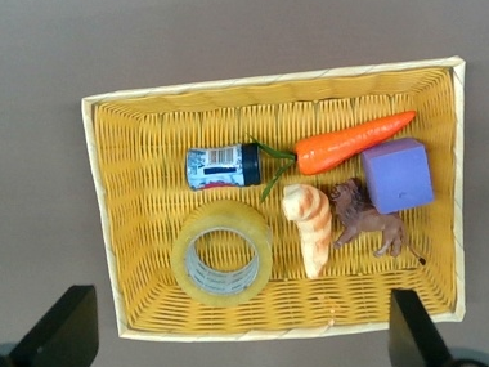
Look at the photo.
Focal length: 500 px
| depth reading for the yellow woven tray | 22.2 inches |
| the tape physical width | 4.2 inches |
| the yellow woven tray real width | 15.0 inches |
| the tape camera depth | 22.1 inches |
